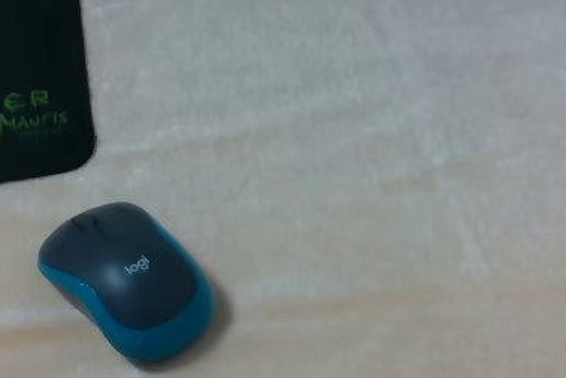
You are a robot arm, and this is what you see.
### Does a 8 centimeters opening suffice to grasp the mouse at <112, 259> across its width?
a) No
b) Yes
b) Yes

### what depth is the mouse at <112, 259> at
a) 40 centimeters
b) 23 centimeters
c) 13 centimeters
a) 40 centimeters

